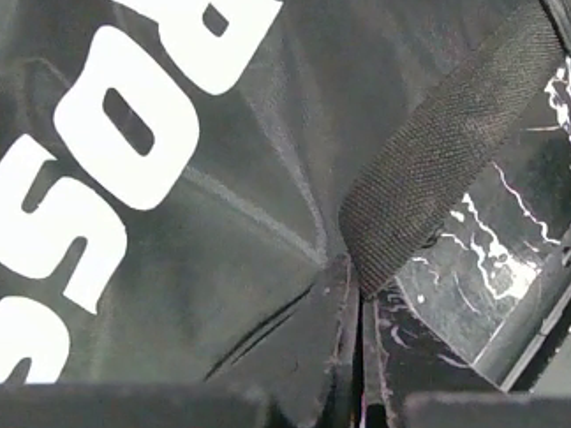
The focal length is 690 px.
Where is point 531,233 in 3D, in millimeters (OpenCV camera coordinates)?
(140, 11, 379)

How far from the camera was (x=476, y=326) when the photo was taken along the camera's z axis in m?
0.37

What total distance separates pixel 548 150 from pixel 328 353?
327 millimetres

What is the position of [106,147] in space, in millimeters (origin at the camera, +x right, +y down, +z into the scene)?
(-71, -27, 285)

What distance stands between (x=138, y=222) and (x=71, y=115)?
5.0 cm

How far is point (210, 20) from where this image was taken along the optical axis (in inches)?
11.64

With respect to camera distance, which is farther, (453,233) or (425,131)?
(453,233)

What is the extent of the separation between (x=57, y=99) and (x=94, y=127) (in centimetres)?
1.7

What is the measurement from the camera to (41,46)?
27.2 centimetres

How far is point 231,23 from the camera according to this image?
0.982 ft

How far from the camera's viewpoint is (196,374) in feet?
1.02

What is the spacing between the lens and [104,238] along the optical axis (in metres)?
0.29

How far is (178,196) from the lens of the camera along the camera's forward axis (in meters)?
0.30

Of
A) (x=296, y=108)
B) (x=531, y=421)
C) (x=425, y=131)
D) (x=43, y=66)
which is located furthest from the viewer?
(x=296, y=108)

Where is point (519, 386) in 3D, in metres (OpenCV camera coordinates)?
(0.136, 0.100, 0.391)

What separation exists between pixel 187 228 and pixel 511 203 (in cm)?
18.1

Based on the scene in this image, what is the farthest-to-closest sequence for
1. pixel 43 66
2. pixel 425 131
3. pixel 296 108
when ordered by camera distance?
pixel 296 108
pixel 43 66
pixel 425 131

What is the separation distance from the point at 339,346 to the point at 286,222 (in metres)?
0.23

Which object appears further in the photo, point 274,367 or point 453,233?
point 453,233

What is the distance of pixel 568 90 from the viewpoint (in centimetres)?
38.0

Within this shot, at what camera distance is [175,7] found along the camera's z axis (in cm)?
28.9

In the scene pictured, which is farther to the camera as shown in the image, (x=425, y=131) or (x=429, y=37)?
(x=429, y=37)

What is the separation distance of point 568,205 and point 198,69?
0.752ft
